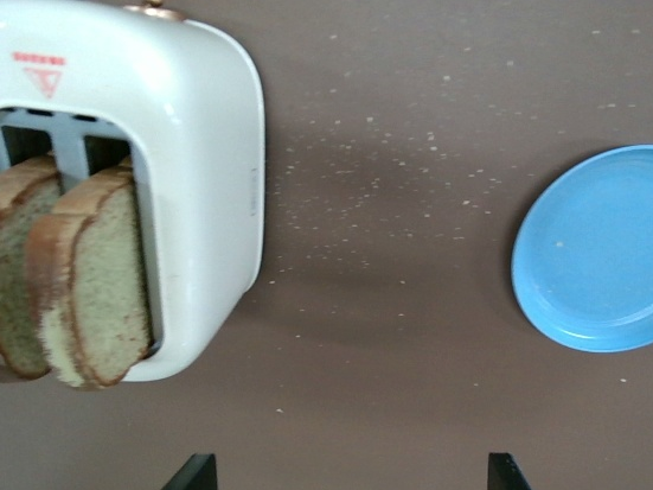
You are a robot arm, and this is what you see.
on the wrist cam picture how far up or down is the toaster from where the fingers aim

157 millimetres up

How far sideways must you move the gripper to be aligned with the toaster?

127 millimetres to the left

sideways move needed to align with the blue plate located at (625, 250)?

234 millimetres to the right

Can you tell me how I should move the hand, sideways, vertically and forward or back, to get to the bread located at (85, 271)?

131 millimetres to the left, then 66 millimetres up, then 58 millimetres forward

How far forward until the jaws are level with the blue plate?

about 267 millimetres

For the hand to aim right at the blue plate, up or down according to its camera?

up

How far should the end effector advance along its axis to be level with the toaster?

about 75 millimetres

